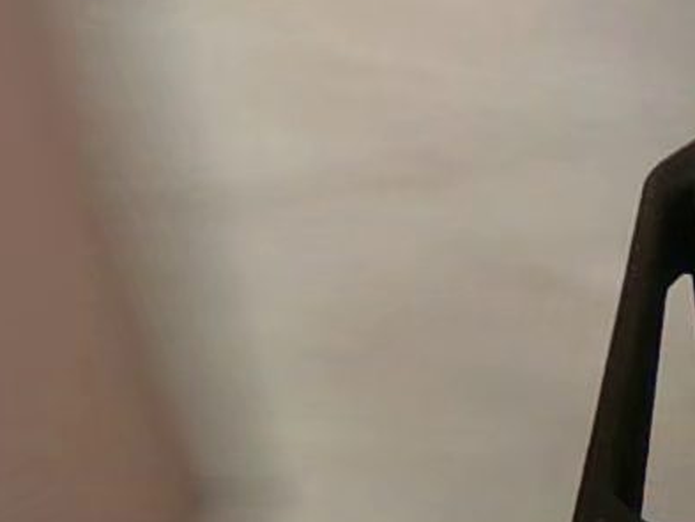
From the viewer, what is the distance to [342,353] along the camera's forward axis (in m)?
0.698

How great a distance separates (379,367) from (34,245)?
0.738 feet

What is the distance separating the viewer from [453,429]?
69.3 centimetres

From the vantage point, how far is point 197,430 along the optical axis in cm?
66.2

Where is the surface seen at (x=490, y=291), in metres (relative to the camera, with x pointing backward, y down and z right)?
(-0.666, 0.017, 0.083)

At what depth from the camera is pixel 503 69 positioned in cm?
63.3

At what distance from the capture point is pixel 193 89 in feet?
2.242

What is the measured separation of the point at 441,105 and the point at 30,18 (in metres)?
0.208

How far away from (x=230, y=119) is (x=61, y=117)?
124mm

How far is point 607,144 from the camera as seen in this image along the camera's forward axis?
0.627m

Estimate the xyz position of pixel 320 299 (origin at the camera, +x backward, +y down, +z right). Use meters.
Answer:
(-0.693, 0.022, -0.012)

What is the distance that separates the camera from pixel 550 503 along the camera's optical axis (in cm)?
69.6

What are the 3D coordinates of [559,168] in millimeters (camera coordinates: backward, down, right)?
(-638, -52, 118)

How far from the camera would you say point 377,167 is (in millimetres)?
665

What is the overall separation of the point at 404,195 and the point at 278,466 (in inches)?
7.30

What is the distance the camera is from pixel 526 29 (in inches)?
24.58

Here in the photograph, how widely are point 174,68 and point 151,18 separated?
2.9 cm
